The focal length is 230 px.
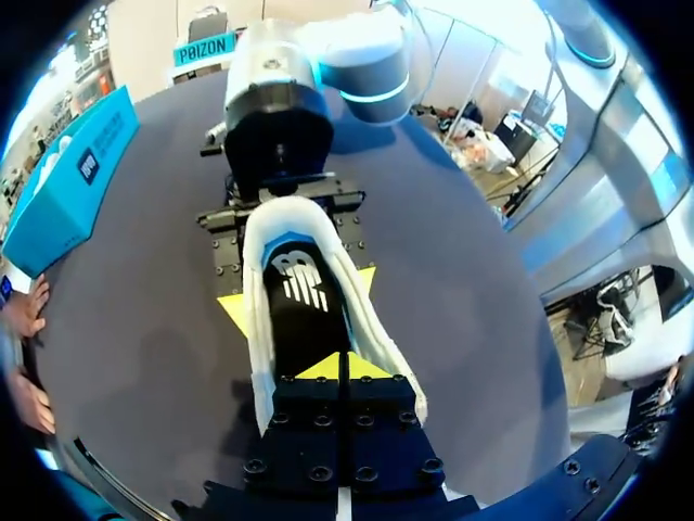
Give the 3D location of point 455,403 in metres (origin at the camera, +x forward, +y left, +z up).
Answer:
(0.181, -0.111, -0.138)

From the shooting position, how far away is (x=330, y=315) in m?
0.156

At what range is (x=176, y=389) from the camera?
0.482ft

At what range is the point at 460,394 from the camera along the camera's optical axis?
0.185 m

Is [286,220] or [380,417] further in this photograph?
[286,220]

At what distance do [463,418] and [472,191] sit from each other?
329 mm

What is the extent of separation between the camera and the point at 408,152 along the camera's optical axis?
1.106 feet

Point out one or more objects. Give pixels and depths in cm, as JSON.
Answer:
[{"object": "black insole", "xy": [298, 296], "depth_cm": 16.2}]

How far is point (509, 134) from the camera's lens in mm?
1575

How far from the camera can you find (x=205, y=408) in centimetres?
14.7

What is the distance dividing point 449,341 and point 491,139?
2.324 m

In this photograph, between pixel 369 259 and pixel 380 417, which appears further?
pixel 369 259

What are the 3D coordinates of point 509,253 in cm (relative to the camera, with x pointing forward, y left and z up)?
(27.8, -24.4, 1.9)

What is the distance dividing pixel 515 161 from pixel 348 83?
2.561 meters

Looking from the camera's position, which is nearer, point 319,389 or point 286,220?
point 319,389

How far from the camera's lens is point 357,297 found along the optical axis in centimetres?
12.2

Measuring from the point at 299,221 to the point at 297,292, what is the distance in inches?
2.67

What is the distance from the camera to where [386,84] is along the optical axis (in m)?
0.205
